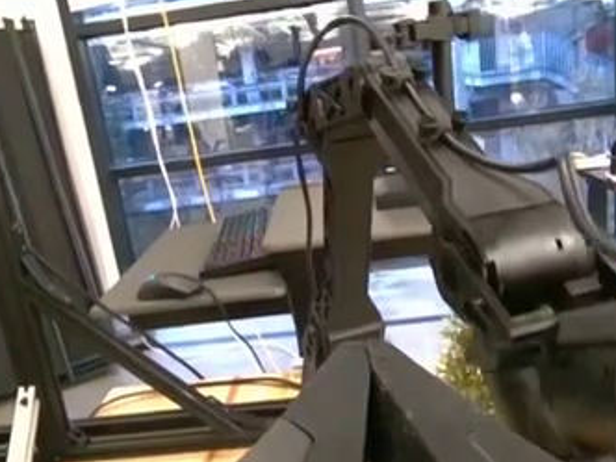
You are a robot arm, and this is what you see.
Range to the surface at (82,210)? Report lengths in metres. Leave out the unit.
Answer:
3.41
Range to the surface at (533,240)? Report lengths in metres. Leave out the unit.
Answer:
0.32
Range to the surface at (551,429)? Report lengths in metres. Leave out the unit.
Answer:
0.30
Range to the surface at (524,147)? Report lengths in metres. Leave out the unit.
Answer:
3.75
Range to the surface at (436,153)? Report lengths in metres. Leave out the unit.
Answer:
0.39
Range to the surface at (8,8)? Report lengths in metres. Leave out the unit.
Answer:
3.46
